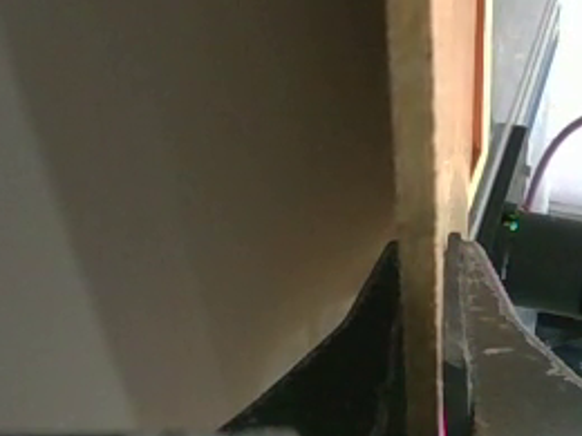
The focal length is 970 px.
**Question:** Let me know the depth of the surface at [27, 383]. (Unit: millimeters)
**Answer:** The surface at [27, 383] is at a depth of 156 millimeters.

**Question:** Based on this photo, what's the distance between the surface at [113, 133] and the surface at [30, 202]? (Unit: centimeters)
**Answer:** Between the surface at [113, 133] and the surface at [30, 202], the distance is 2 centimeters.

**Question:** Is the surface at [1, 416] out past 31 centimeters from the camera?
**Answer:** no

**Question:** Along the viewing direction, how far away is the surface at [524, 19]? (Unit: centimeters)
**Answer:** The surface at [524, 19] is at a depth of 64 centimeters.

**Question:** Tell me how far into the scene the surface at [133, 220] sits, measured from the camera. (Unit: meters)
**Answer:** The distance from the camera to the surface at [133, 220] is 0.17 meters.

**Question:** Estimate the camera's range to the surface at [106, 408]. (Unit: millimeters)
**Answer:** The estimated depth of the surface at [106, 408] from the camera is 176 millimeters.

